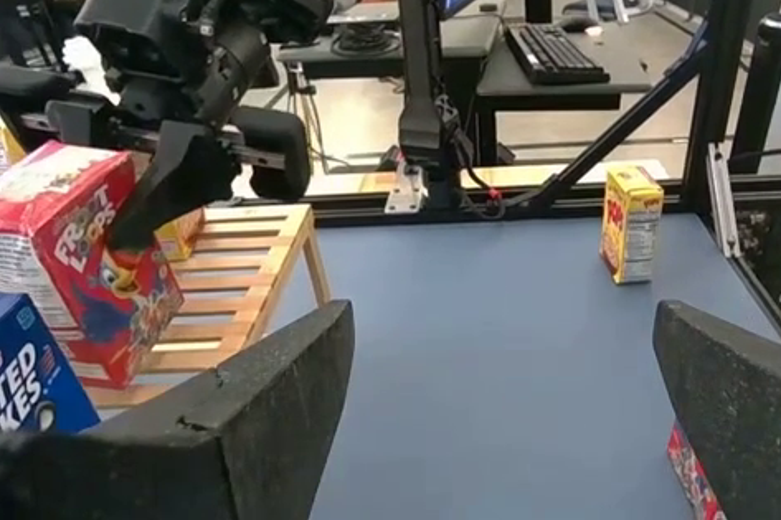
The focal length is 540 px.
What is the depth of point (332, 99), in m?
3.545
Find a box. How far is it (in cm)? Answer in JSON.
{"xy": [66, 258], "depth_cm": 24.9}
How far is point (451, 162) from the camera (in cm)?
75.8
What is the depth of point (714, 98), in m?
0.669
